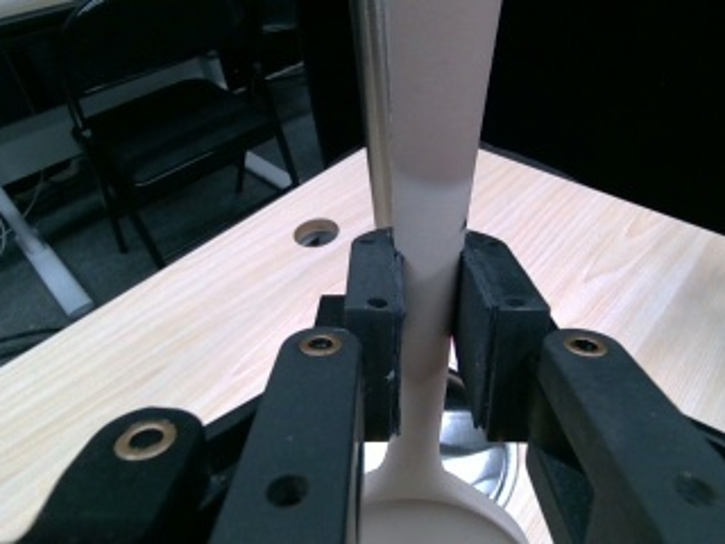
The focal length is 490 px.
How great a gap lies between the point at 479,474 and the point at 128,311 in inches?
13.80

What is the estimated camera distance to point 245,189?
5.853 ft

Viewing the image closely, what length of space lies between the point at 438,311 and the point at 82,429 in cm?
38.9

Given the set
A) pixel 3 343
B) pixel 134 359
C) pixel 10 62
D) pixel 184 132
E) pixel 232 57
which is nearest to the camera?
pixel 134 359

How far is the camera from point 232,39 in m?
1.209

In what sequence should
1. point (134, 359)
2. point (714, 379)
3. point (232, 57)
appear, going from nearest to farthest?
point (714, 379) < point (134, 359) < point (232, 57)

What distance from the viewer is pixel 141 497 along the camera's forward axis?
0.052 metres

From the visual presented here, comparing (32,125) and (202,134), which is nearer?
(202,134)

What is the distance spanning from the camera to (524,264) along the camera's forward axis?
0.466 meters

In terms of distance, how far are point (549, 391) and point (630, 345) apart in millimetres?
375

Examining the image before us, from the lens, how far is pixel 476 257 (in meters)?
0.093

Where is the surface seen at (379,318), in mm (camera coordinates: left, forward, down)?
(-3, 78, 7)

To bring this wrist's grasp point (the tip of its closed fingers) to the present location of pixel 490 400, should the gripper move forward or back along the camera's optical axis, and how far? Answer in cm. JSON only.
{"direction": "back", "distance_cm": 2.8}

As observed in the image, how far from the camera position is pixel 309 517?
48 millimetres

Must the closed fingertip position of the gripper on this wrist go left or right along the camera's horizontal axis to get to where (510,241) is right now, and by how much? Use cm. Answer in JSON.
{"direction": "right", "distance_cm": 13.5}

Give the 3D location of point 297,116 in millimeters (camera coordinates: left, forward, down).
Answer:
(268, 2087, -653)

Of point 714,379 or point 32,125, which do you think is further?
point 32,125

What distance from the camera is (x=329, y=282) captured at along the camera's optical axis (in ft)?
1.570

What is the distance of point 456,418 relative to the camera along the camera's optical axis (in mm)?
356

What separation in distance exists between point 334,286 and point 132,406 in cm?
19.5

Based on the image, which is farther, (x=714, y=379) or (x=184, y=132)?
(x=184, y=132)

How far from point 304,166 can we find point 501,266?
1771mm

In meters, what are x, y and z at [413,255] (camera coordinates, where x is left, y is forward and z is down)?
(-0.010, 0.093, -0.003)

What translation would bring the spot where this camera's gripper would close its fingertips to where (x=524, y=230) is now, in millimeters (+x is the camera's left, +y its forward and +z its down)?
(-152, 392, -46)

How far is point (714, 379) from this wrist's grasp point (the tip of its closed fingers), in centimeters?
36.6

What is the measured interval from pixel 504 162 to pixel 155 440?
591mm

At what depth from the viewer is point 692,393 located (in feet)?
1.162
